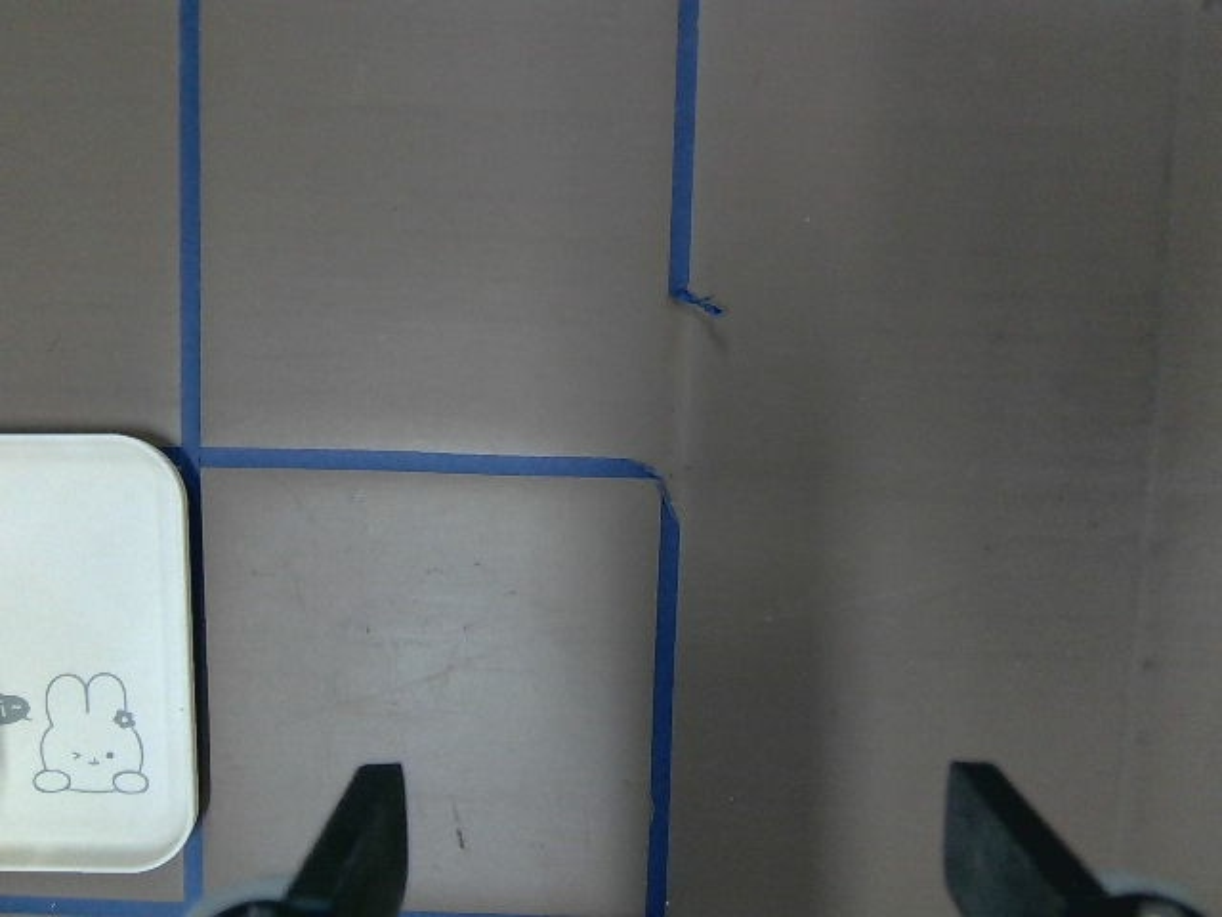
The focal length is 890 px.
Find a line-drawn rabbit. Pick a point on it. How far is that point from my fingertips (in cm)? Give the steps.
Where the fingertips would meet: at (684, 780), depth ≈ 16.0 cm
Line-drawn rabbit: at (90, 740), depth ≈ 45.1 cm
Ahead = object depth − fingertip depth = 45.1 − 16.0 = 29.1 cm
Right of the fingertips ≈ -28.1 cm
Down from the fingertips ≈ 8.4 cm
Straight-line distance = √(ahead² + right² + down²) = √(29.1² + (-28.1)² + 8.4²) = 41.3 cm
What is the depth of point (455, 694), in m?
0.451
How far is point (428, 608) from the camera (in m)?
0.447
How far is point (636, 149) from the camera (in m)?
0.429
